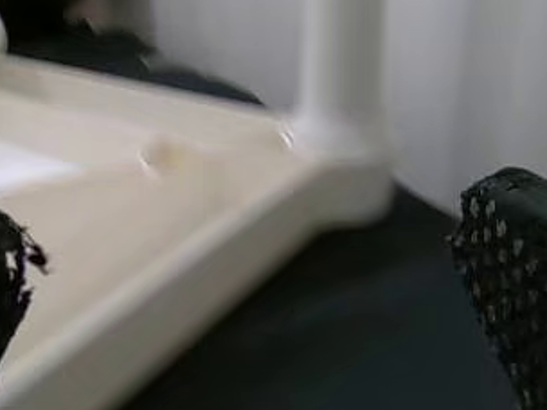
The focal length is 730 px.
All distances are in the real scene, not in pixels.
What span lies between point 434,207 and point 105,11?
63.1 centimetres

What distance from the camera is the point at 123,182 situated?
0.303 m

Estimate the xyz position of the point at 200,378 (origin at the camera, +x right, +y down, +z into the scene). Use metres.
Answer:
(-0.023, 0.053, 0.225)

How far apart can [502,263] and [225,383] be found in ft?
0.476

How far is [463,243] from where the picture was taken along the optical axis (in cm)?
10.1

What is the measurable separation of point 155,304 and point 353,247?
0.101 meters

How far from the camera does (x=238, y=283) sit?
0.254 metres

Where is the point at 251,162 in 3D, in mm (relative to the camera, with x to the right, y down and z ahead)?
(-10, -18, 304)

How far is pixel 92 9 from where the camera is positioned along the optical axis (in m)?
0.837

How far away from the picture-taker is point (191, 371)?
0.746 feet

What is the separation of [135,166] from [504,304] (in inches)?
9.44

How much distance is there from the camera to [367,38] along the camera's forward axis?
288mm

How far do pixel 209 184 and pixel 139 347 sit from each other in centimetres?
10.5

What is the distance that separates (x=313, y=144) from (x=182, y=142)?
0.059 meters

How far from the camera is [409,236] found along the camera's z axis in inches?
11.85

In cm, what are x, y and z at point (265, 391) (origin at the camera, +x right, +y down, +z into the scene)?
(-0.3, 5.5, 22.0)

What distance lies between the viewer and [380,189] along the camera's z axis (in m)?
0.304

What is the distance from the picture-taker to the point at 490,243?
0.094 metres
